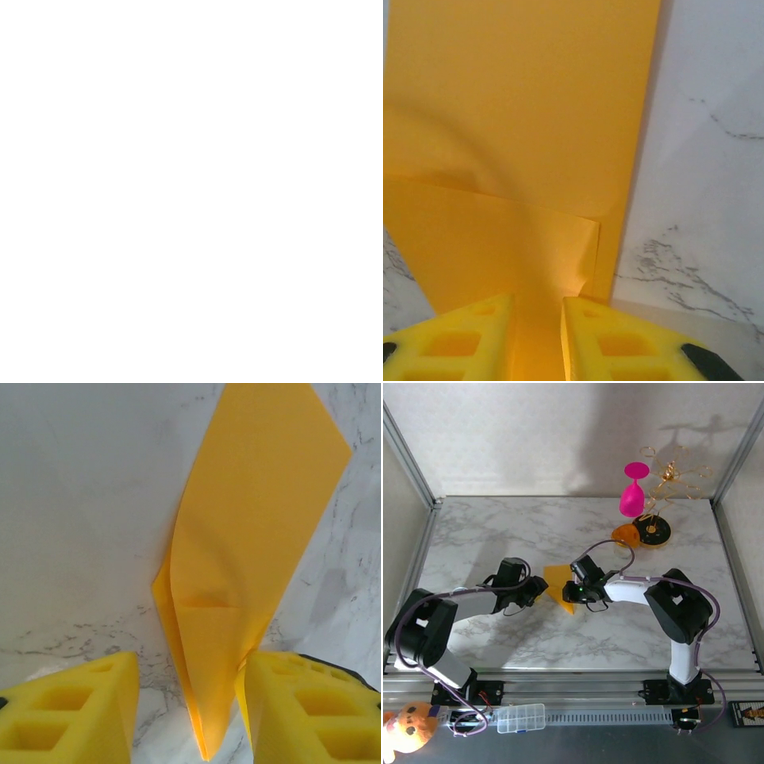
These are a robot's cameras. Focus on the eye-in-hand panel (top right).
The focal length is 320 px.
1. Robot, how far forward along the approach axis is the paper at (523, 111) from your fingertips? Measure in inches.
It's 1.0in.
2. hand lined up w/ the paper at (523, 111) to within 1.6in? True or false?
false
